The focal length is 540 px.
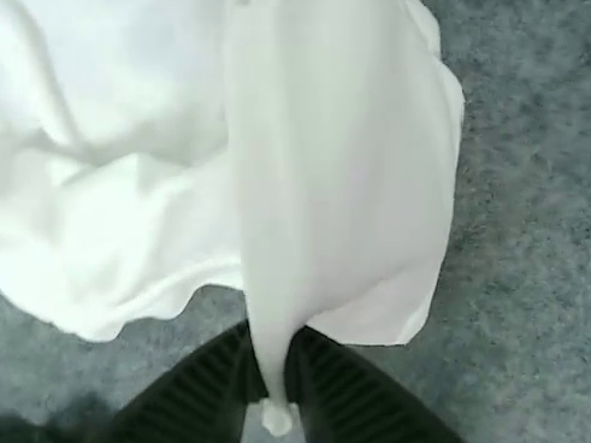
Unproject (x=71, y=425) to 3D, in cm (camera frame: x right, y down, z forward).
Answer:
(-10.9, 10.0, 26.6)

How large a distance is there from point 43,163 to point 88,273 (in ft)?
0.164

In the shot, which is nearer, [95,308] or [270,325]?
[270,325]

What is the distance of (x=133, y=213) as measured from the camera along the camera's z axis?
227 mm

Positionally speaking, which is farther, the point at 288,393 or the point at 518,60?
the point at 518,60

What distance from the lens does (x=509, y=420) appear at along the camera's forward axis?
0.802 feet

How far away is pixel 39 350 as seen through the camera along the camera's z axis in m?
0.260

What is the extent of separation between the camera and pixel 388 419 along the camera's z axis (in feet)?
0.307

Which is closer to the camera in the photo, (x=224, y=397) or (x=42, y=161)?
(x=224, y=397)

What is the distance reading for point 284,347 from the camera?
0.128 metres

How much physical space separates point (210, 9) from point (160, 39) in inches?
0.94

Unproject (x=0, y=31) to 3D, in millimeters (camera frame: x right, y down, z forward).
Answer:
(-124, -80, 234)

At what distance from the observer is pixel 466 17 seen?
21.6cm

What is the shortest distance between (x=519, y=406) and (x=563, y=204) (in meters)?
0.093

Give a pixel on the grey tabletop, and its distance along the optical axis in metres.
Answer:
(574,188), 0.224 metres

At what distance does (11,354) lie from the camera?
26.2cm

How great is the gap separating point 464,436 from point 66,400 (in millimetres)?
190

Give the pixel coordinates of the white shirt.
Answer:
(332, 164)

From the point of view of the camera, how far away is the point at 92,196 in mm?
229
